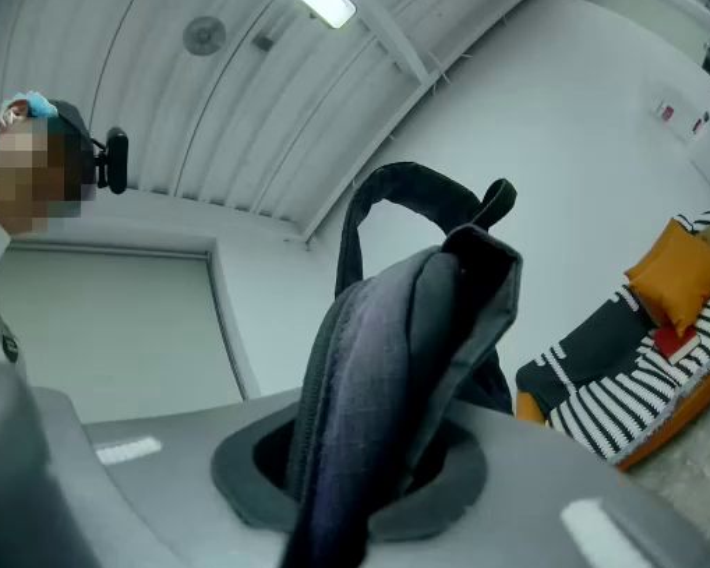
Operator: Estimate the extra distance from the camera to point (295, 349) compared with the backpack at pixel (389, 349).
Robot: Close to 1.50 metres.
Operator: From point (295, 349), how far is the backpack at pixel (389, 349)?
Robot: The distance is about 1.65 metres.
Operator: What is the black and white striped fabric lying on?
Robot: An orange seat, like a sofa
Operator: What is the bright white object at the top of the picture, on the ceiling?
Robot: A ceiling light
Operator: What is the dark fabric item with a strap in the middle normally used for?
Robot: It is normally used for carrying belongings.
